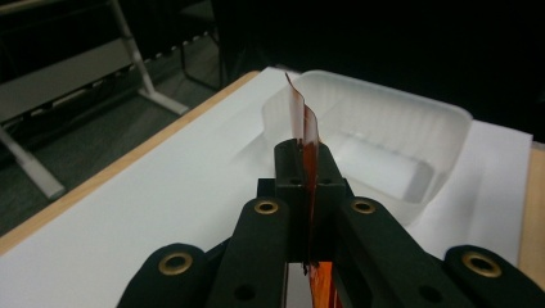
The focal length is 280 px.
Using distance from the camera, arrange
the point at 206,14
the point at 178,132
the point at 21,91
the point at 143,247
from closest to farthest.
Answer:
the point at 143,247 < the point at 178,132 < the point at 21,91 < the point at 206,14

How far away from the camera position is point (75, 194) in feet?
1.42

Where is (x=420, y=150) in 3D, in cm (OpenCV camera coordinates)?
(21.2, -0.5, 39.8)

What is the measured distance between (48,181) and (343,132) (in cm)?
145.9

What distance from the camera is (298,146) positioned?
111 mm

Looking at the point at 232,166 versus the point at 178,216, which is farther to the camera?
the point at 232,166

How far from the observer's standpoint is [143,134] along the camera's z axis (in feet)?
5.22

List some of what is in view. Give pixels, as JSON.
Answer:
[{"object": "thin film", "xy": [309, 126]}]

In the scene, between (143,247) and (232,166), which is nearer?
(143,247)

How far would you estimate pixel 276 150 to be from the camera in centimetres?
10.9

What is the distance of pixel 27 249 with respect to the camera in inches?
13.68

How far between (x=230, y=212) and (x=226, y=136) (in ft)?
0.53

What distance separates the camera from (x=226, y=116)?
1.736ft

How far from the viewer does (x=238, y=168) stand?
0.42 metres

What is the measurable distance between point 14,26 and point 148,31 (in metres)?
0.89

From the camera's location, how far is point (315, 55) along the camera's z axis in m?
1.29

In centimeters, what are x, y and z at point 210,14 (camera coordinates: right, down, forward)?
(-36.0, -80.5, 159.9)

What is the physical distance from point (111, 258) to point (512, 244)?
45.7 centimetres
